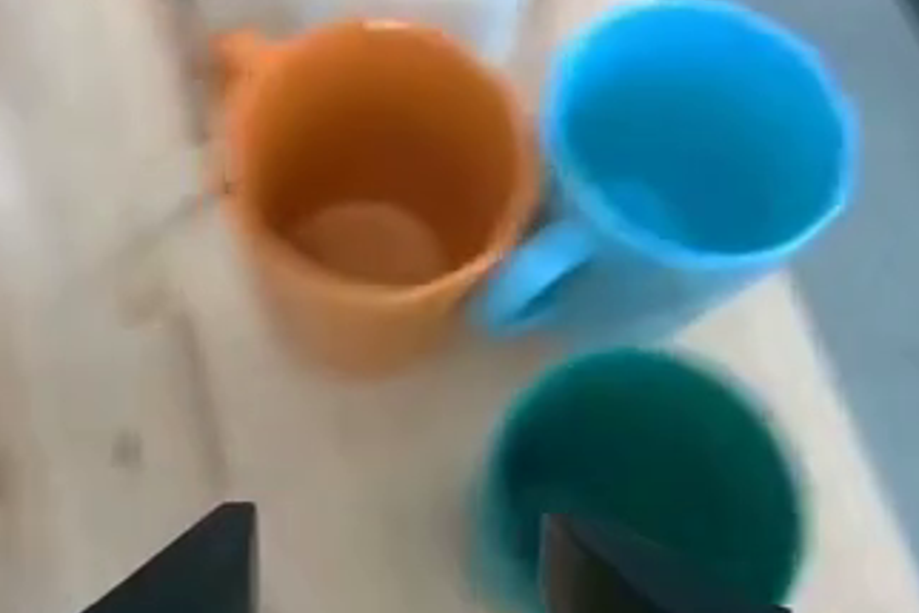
Prompt: The light blue mug located at (697, 115): nearer than 400 millimetres to the end effector's fingertips? Yes or no?
Response: yes

Prompt: Advance the TCP 100 millimetres along its approach direction: would it remain short of the orange ceramic mug located at (375, 135)? Yes or no?
Response: yes

Prompt: Wrist camera view: which way, up or down, to aim the gripper at the orange ceramic mug located at (375, 135)?
Response: up

